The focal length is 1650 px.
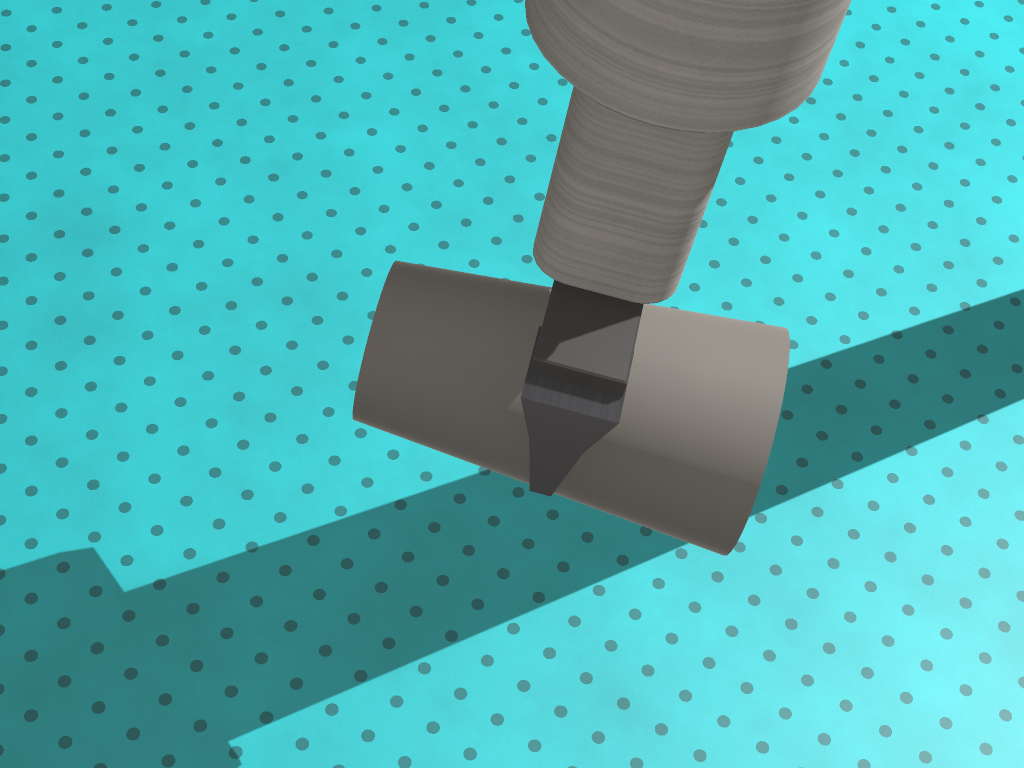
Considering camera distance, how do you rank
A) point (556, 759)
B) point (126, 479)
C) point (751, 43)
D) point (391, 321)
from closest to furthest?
point (751, 43)
point (391, 321)
point (556, 759)
point (126, 479)

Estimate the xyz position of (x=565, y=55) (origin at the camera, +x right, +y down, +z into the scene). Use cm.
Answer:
(1.1, -6.8, 34.3)

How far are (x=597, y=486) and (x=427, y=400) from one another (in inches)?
2.03

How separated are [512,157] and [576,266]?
0.55 metres

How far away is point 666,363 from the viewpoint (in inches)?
17.26

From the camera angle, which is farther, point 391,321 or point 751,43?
point 391,321

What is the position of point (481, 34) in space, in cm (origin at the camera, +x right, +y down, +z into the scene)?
(-1.8, -20.9, 98.8)

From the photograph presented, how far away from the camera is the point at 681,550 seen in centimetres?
79.3

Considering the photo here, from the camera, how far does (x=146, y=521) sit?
78.1cm

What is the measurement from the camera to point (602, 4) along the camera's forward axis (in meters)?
0.33

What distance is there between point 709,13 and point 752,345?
0.466 ft

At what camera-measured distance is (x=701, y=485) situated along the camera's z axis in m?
0.44

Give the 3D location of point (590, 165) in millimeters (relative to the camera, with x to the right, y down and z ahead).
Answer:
(17, -48, 365)

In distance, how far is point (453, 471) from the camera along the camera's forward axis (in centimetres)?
80.9

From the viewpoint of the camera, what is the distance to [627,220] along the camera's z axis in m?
0.38

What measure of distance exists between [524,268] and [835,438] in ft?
0.62

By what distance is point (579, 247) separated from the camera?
0.38 m

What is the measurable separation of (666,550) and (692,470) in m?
0.36

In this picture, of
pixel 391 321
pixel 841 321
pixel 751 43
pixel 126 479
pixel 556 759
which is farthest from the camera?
pixel 841 321

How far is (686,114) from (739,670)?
1.523 ft

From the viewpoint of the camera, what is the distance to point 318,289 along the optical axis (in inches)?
34.19

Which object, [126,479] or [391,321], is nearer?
[391,321]
